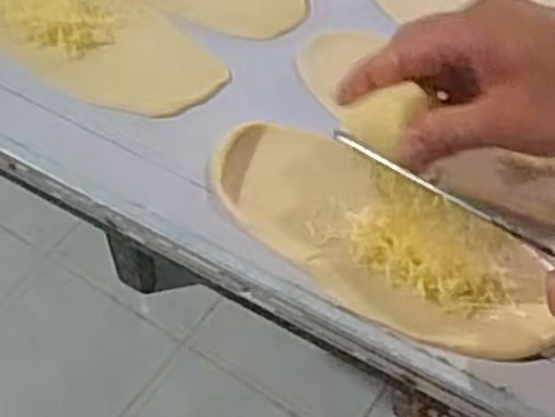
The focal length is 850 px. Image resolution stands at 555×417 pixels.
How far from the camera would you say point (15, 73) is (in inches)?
21.42

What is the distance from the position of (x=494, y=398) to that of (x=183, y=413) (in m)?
0.933

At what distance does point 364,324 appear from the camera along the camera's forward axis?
1.407ft

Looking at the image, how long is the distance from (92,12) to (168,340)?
0.803m

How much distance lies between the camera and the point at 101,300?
4.261 feet

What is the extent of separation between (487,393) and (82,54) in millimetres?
331

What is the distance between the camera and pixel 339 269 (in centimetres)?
44.6

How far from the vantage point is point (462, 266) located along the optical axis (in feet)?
1.432

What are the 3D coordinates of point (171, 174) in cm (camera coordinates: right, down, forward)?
(-6.2, -2.0, 49.3)

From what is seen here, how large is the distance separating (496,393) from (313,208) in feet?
0.455

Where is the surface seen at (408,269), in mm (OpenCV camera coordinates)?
(68, 32, 439)

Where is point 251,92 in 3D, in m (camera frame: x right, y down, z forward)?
(-0.016, -0.072, 0.532)

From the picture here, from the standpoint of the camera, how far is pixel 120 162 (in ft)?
1.631

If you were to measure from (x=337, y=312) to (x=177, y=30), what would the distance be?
0.237 metres

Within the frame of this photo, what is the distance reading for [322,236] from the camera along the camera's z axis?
0.457 m

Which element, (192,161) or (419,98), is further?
(192,161)

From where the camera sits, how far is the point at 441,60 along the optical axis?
0.415 m

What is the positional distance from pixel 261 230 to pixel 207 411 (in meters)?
0.872

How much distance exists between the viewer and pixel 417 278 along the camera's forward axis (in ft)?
1.429
